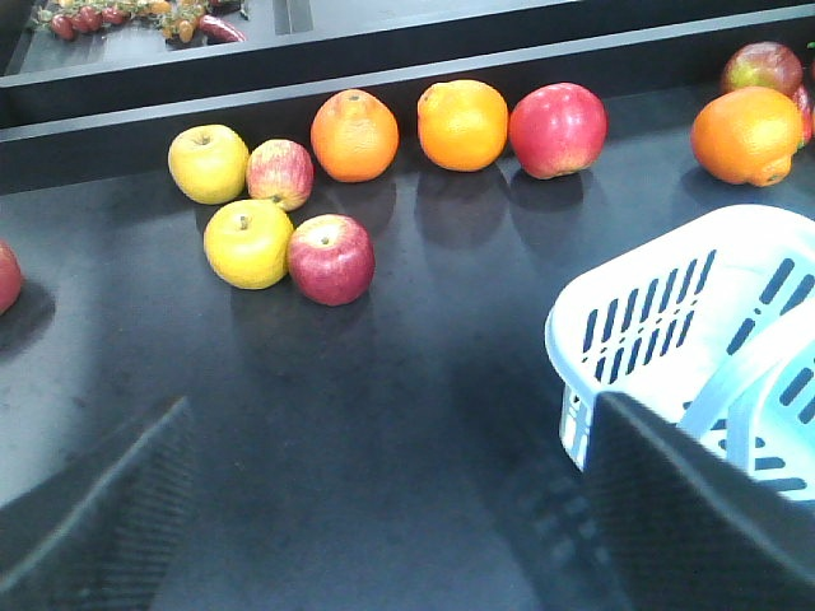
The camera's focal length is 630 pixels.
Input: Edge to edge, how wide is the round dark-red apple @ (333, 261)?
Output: approx. 7.4 centimeters
